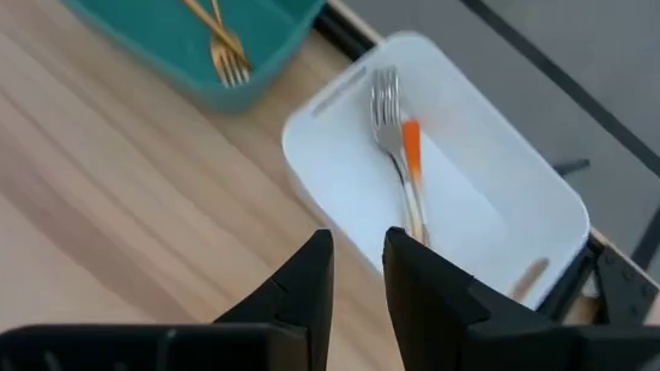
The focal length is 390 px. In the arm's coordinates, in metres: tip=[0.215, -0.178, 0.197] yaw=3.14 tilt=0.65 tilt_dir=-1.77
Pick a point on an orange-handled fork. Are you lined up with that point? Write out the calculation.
Orange-handled fork: pixel (405, 181)
Going straight down, the gripper lands at: (301, 271)
Gap right in the image ~ 0.085 m
Gap up in the image ~ 0.074 m
Image right, in the arm's axes = (cos(yaw), sin(yaw)) = (cos(3.14), sin(3.14)) = (-1.000, 0.002)
Image up, in the arm's axes = (-sin(yaw), cos(yaw)) = (-0.002, -1.000)
Move = gap right * image right + gap up * image up = 0.085 * (-1.000, 0.002) + 0.074 * (-0.002, -1.000) = (-0.085, -0.074) m
New position = tip + move = (0.215, -0.178) + (-0.085, -0.074) = (0.130, -0.252) m
Distance to move = sqrt((-0.085)**2 + (-0.074)**2) = 0.113 m
Lined up (within 0.02 m)? 0.113 >= 0.02, so no
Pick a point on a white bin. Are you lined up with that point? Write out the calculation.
White bin: pixel (496, 235)
Going straight down, the gripper lands at: (301, 271)
Gap right in the image ~ 0.163 m
Gap up in the image ~ 0.031 m
Image right, in the arm's axes = (cos(yaw), sin(yaw)) = (cos(3.14), sin(3.14)) = (-1.000, 0.002)
Image up, in the arm's axes = (-sin(yaw), cos(yaw)) = (-0.002, -1.000)
Move = gap right * image right + gap up * image up = 0.163 * (-1.000, 0.002) + 0.031 * (-0.002, -1.000) = (-0.163, -0.031) m
New position = tip + move = (0.215, -0.178) + (-0.163, -0.031) = (0.052, -0.209) m
Distance to move = sqrt((-0.163)**2 + (-0.031)**2) = 0.166 m
Lined up (within 0.02 m)? 0.166 >= 0.02, so no
